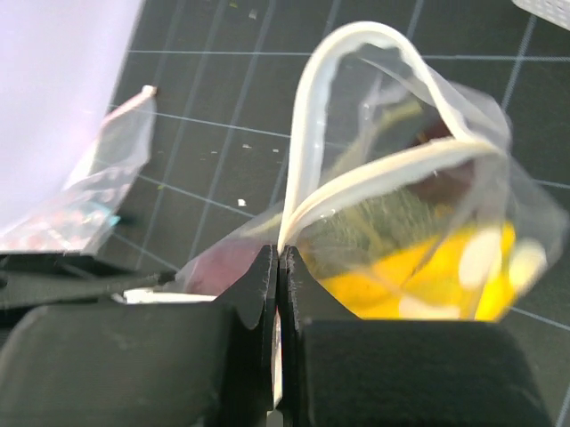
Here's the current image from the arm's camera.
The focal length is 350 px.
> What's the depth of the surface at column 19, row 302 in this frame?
Roughly 16.5 centimeters from the viewpoint.
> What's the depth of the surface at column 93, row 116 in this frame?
Roughly 68.2 centimeters from the viewpoint.
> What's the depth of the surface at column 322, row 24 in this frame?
Roughly 43.0 centimeters from the viewpoint.
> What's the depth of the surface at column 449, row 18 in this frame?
Roughly 35.0 centimeters from the viewpoint.
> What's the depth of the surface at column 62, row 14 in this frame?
Roughly 60.1 centimeters from the viewpoint.
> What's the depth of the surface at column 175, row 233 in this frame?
Roughly 51.1 centimeters from the viewpoint.
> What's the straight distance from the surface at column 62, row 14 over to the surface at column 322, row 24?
approx 48.1 centimeters
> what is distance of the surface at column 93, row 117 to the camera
68.3 centimeters or so.
